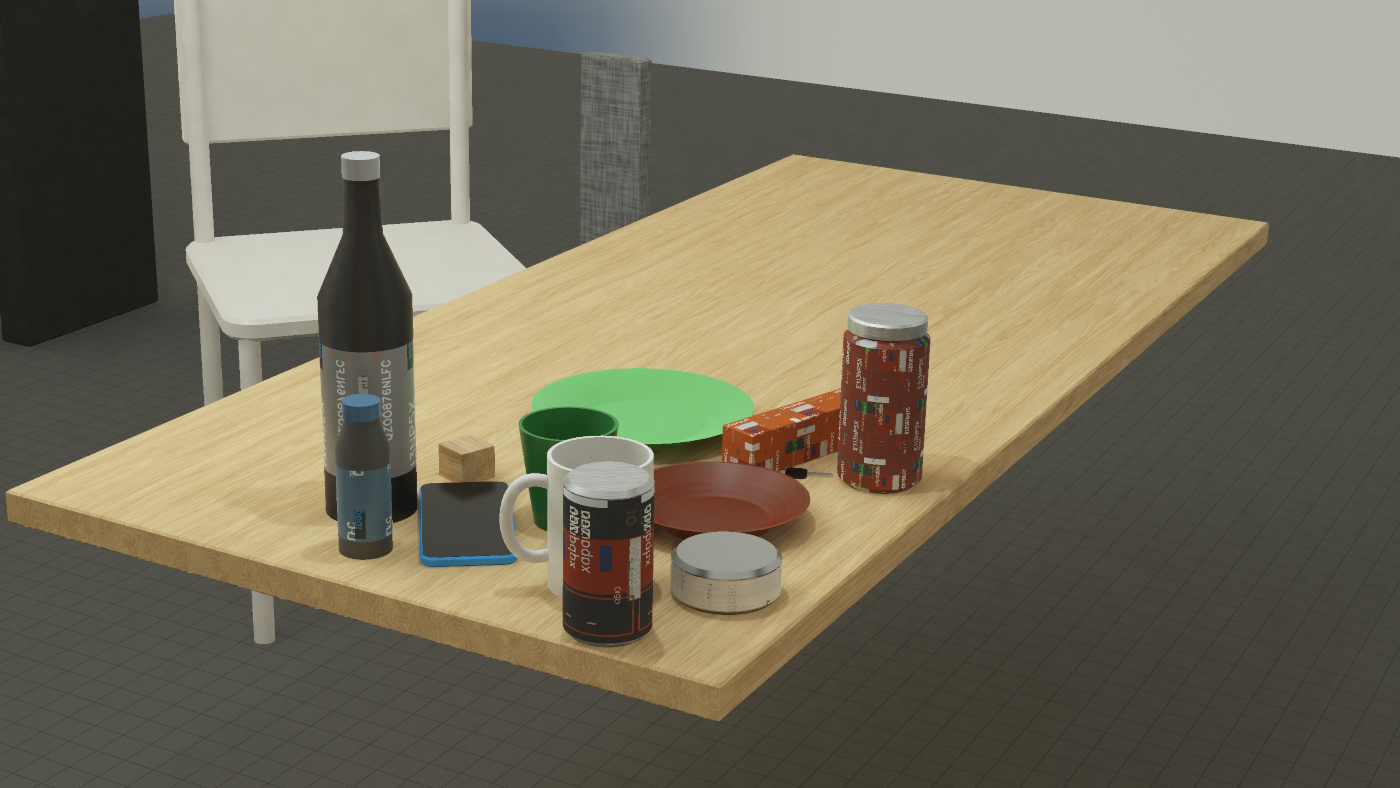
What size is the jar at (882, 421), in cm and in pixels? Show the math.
Actual span ≈ 16.3 cm
Opposite edges: (879, 493), (888, 303)
Span in pixels = √((888 − 879)² + (493 − 303)²) = 190 px
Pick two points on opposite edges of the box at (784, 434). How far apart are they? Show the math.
Actual span ≈ 5.3 cm
Opposite edges: (776, 408), (794, 465)
Span in pixels = √((794 − 776)² + (465 − 408)²) = 60 px
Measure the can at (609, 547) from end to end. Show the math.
Actual span ≈ 13.3 cm
Opposite edges: (609, 462), (609, 646)
Span in pixels = 646 − 462 = 184 px
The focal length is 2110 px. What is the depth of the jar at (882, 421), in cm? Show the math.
Distance = focal length × actual span / span in pixels = 2110 × 16.3 / 190 = 181.0 cm
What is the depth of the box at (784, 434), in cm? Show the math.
Distance = focal length × actual span / span in pixels = 2110 × 5.3 / 60 = 186.4 cm
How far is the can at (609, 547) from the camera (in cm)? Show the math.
Distance = focal length × actual span / span in pixels = 2110 × 13.3 / 184 = 152.5 cm
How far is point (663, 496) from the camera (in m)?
1.783
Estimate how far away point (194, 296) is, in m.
4.344
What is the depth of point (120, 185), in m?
4.146
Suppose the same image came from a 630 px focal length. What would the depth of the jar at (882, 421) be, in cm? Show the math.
Distance = focal length × actual span / span in pixels = 630 × 16.3 / 190 = 54.0 cm
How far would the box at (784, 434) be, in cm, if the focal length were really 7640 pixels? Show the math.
Distance = focal length × actual span / span in pixels = 7640 × 5.3 / 60 = 674.9 cm
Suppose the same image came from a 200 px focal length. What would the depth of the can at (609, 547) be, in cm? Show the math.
Distance = focal length × actual span / span in pixels = 200 × 13.3 / 184 = 14.5 cm
